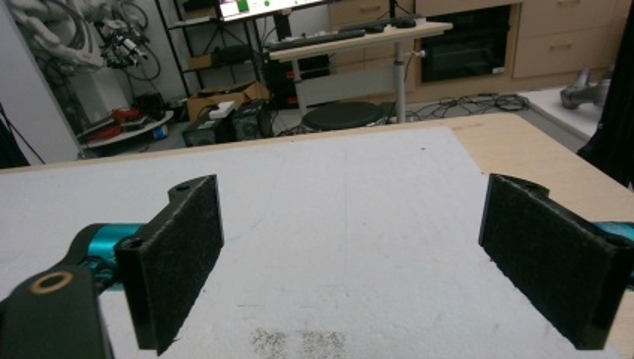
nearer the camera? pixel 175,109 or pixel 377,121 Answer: pixel 377,121
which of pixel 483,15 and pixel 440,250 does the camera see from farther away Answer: pixel 483,15
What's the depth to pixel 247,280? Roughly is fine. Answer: 0.22 meters
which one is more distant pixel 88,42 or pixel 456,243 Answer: pixel 88,42
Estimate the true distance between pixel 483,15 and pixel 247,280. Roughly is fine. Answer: 2.74 meters
